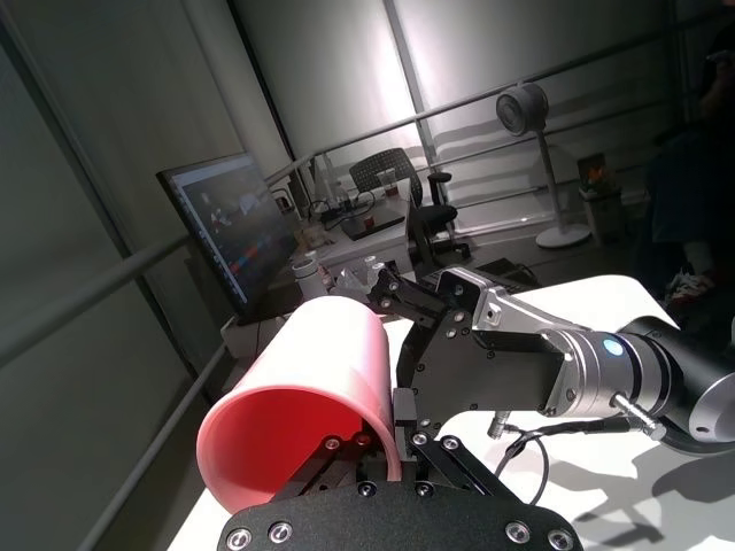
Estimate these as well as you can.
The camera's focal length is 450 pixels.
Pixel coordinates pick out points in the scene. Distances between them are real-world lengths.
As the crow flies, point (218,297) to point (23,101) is 0.70 m.
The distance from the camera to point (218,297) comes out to 1.38 m.
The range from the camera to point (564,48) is 2.92 m.
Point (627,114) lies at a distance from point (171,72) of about 2.79 m.
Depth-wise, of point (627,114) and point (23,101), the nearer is point (23,101).
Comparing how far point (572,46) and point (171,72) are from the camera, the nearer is point (171,72).
